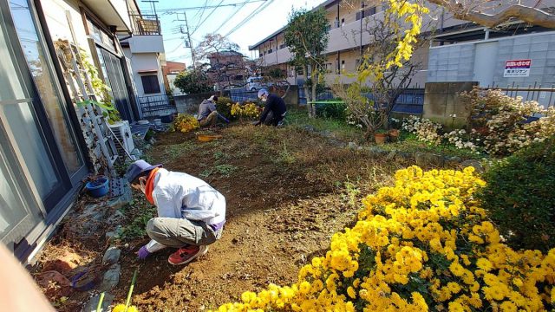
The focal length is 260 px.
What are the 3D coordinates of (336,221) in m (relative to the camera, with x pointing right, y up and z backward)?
(0.60, -0.67, -2.61)

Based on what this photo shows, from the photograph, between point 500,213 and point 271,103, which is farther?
point 271,103

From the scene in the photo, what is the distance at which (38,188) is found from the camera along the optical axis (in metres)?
2.48

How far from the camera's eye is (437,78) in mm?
8508

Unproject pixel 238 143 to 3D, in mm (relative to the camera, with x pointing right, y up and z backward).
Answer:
(-905, 288, -5883)

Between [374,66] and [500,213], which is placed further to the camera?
[374,66]

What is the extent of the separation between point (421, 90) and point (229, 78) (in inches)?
339

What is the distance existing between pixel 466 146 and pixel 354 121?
266 centimetres

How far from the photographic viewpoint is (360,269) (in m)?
1.53

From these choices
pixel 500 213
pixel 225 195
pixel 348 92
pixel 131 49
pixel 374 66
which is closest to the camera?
pixel 500 213

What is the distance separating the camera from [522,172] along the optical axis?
55.2 inches

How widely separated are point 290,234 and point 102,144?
3.21 m

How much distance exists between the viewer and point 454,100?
4.60m

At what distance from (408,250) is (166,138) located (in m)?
7.16

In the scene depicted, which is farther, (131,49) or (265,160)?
(131,49)

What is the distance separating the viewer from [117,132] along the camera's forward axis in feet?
15.6

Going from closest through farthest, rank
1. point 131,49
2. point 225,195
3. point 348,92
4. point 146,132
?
point 225,195 < point 348,92 < point 146,132 < point 131,49

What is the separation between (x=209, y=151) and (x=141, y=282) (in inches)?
145

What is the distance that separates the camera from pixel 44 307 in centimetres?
43

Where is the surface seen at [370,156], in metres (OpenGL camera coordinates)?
(1.51, -0.01, -4.17)

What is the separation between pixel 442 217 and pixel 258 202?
1997 mm

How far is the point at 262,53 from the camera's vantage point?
1252 inches

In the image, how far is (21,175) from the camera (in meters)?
2.26
